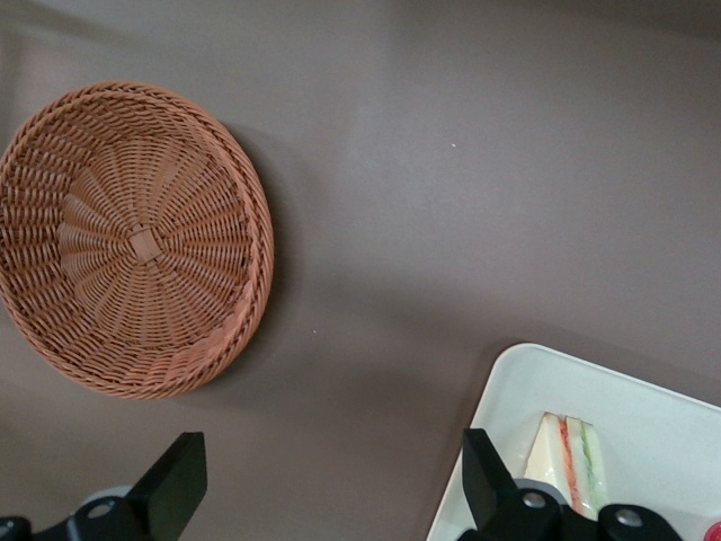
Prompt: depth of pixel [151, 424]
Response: Approximately 0.479 m

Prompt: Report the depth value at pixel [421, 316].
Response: Approximately 0.420 m

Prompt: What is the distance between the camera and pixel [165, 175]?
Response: Approximately 0.436 m

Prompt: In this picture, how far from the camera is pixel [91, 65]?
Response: Approximately 0.449 m

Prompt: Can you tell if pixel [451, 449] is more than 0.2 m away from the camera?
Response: Yes

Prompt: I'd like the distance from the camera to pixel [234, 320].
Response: Approximately 0.414 m

